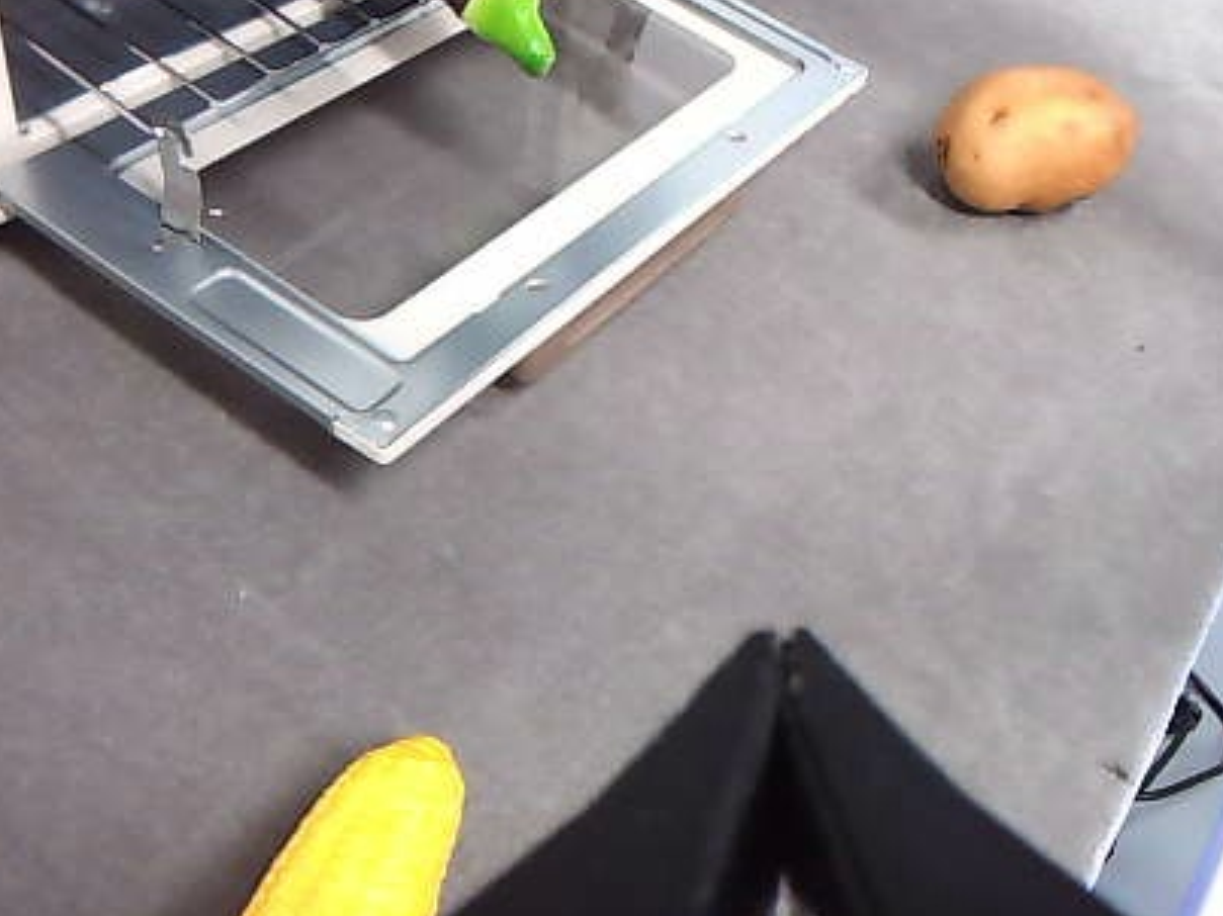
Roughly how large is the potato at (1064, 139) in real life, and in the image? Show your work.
Physical span: about 8.8 cm
Endpoints: (936, 139), (1136, 139)
Apparent span = 1136 - 936 = 200 px
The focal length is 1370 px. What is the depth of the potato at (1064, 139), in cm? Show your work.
Distance = focal length * physical span / apparent span = 1370 * 8.8 / 200 = 60.3 cm
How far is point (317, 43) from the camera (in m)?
0.51
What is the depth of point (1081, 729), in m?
0.44
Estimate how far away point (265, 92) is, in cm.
48.0
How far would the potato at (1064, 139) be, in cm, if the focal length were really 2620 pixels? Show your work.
Distance = focal length * physical span / apparent span = 2620 * 8.8 / 200 = 115.3 cm
